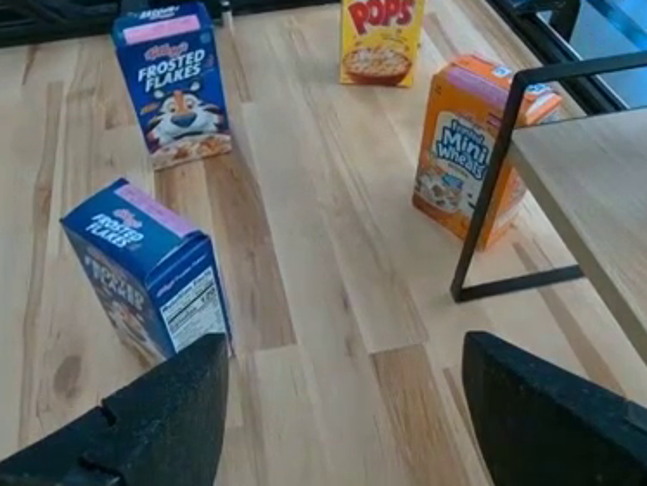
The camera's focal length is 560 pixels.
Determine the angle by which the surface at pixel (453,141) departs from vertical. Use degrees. 1
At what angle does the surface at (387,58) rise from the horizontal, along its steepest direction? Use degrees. 87
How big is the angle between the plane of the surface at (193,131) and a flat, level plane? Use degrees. 89
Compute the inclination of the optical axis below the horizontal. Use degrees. 49
